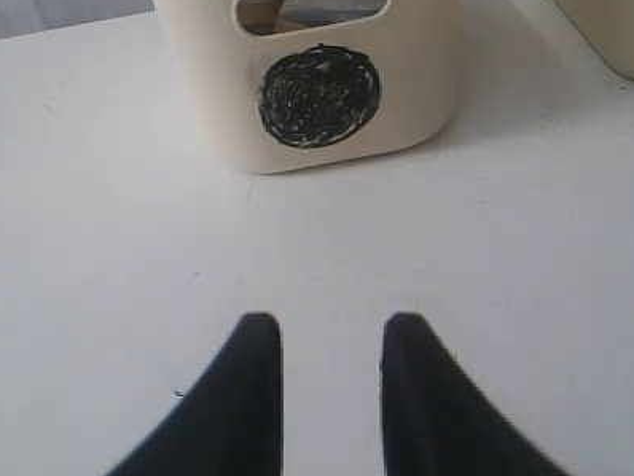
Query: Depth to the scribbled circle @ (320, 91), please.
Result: 0.433 metres
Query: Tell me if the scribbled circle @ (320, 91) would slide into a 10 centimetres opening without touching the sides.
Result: yep
